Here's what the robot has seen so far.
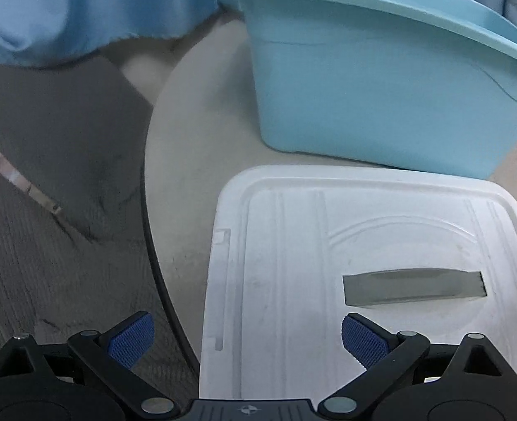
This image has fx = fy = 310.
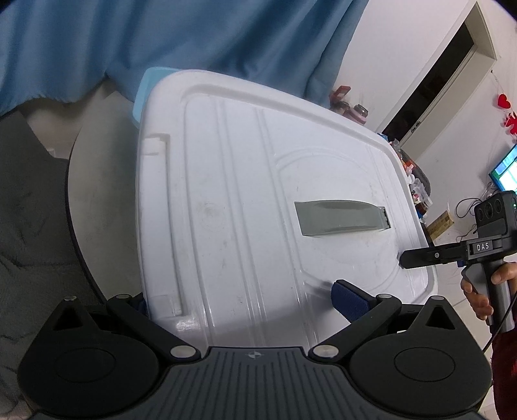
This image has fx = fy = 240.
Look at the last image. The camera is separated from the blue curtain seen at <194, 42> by 562 millimeters.
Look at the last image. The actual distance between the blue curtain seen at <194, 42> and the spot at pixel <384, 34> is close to 883 millimeters.
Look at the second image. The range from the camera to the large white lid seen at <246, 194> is 145 millimeters.
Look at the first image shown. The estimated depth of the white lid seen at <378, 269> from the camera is 258 millimeters.
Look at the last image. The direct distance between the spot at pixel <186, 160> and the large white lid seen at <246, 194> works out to 41 millimeters.
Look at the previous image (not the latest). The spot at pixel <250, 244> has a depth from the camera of 271 millimeters.
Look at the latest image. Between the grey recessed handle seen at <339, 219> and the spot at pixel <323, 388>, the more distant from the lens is the grey recessed handle seen at <339, 219>.
